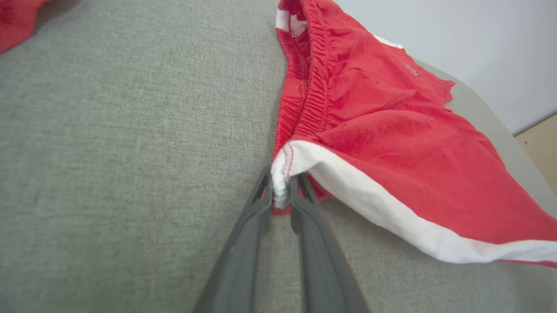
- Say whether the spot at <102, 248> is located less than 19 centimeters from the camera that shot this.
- yes
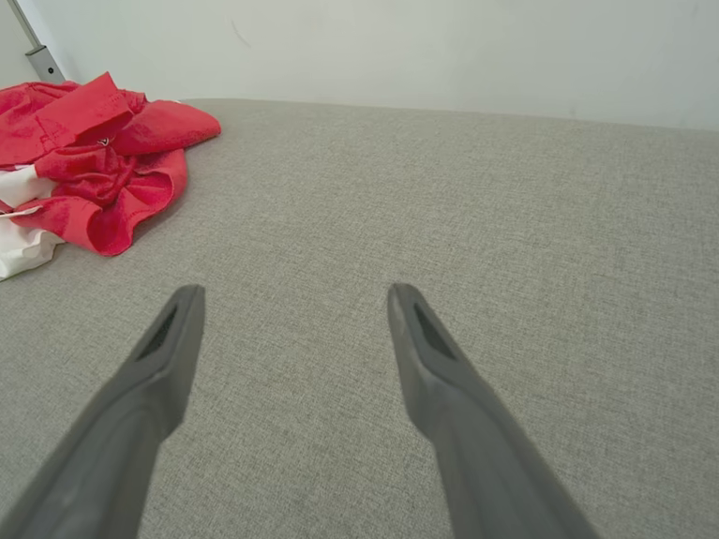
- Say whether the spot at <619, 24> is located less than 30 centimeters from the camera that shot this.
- no
